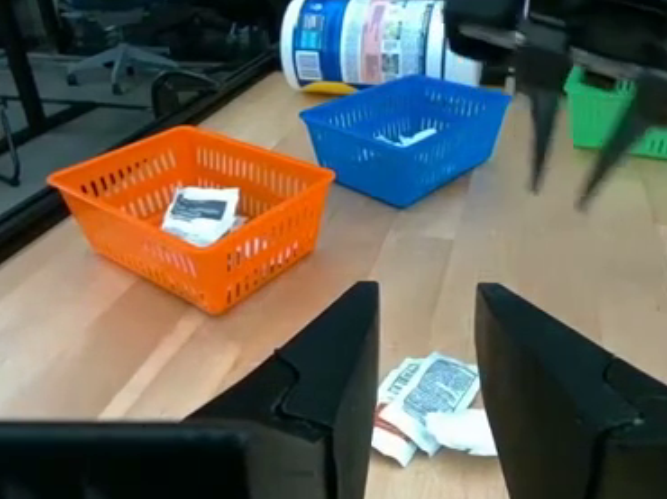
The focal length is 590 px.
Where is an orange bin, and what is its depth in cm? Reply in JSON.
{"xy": [195, 213], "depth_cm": 38.6}
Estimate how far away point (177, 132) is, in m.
0.440
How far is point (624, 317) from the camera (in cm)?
33.3
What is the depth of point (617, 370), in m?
0.070
